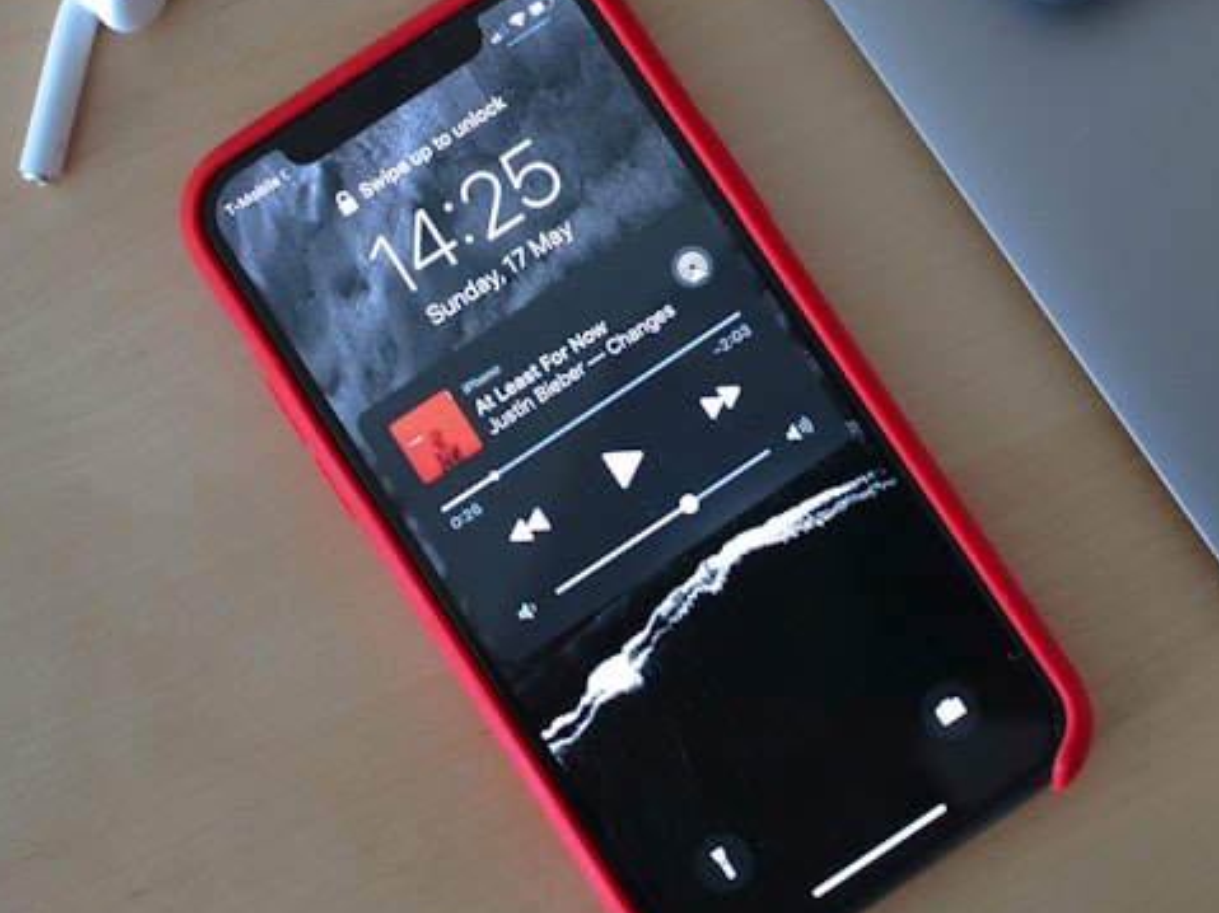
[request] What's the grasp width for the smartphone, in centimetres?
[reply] about 7.2 centimetres
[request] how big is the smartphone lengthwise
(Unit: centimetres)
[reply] about 14.1 centimetres
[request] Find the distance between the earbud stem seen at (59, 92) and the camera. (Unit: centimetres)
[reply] about 39.5 centimetres
